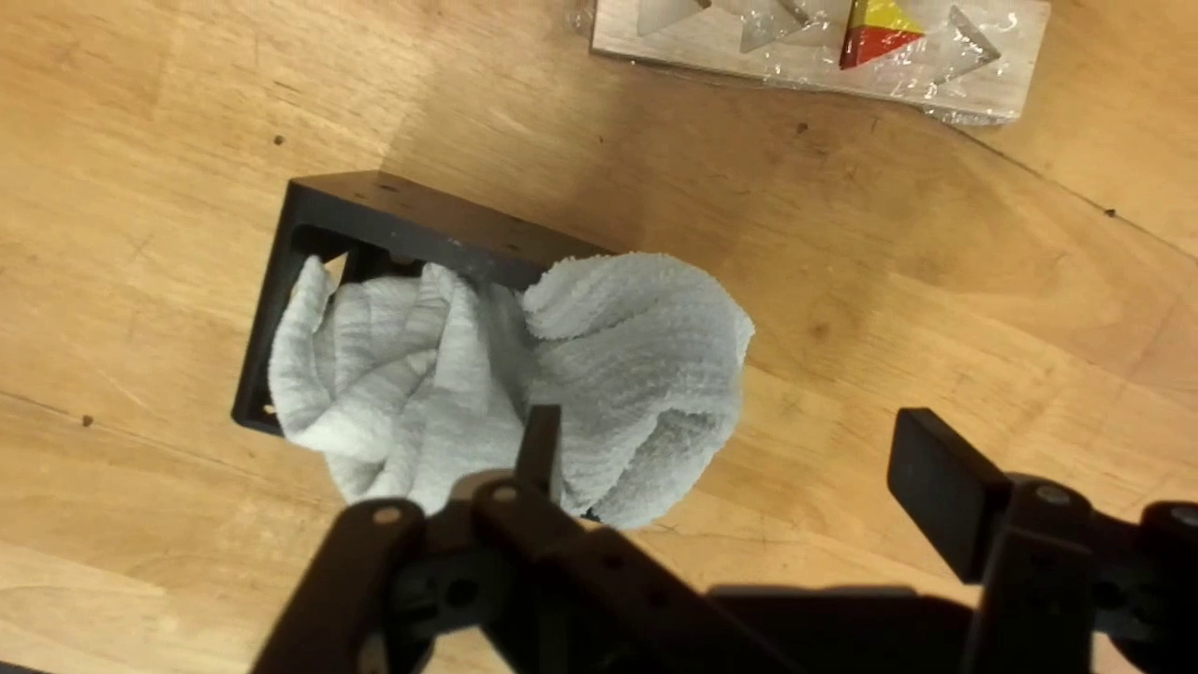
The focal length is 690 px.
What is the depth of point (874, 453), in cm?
39.5
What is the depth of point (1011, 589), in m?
0.09
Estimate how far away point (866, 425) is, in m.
0.39
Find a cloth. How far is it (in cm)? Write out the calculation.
Location: (599, 379)
Edge pixels: (269, 360), (740, 400)
Size in pixels = sqrt((740 - 269)**2 + (400 - 360)**2) = 473 px
Actual size ~ 14.4 cm
Distance = focal length * actual size / size in pixels = 690 * 14.4 / 473 = 21.0 cm
